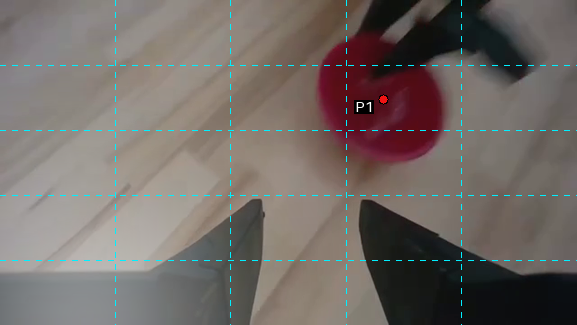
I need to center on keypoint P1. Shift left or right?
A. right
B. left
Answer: A
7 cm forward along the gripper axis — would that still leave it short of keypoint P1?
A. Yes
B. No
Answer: A
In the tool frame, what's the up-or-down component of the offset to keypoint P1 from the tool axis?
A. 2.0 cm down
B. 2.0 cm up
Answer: B
